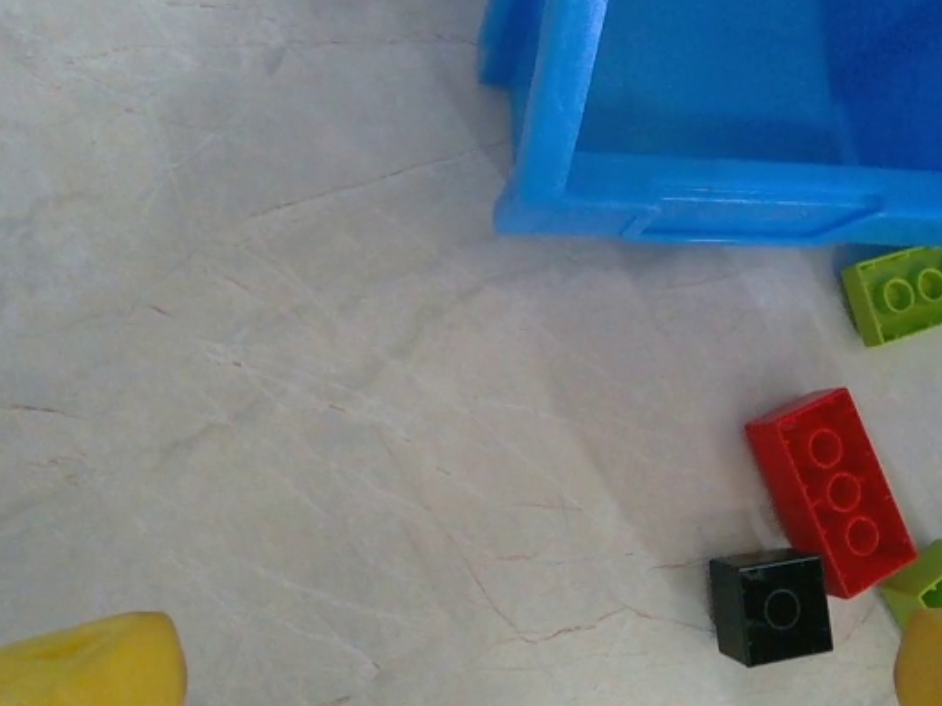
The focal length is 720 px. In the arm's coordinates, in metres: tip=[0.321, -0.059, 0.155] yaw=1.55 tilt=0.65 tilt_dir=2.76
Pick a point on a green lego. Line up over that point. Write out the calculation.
Green lego: pixel (924, 289)
Going straight down, the gripper lands at: (424, 559)
Gap right in the picture ≈ 0.188 m
Gap up in the picture ≈ 0.096 m
Picture right, in the arm's axes = (cos(yaw), sin(yaw)) = (cos(1.55), sin(1.55)) = (0.021, 1.000)
Picture up, in the arm's axes = (-sin(yaw), cos(yaw)) = (-1.000, 0.021)
Move = gap right * picture right + gap up * picture up = 0.188 * (0.021, 1.000) + 0.096 * (-1.000, 0.021) = (-0.092, 0.190) m
Target = tip + move = (0.321, -0.059) + (-0.092, 0.190) = (0.229, 0.131) m
Distance to move = sqrt((-0.092)^2 + 0.190^2) = 0.211 m
Already lined up (within 0.02 m)? 0.211 >= 0.02, so no
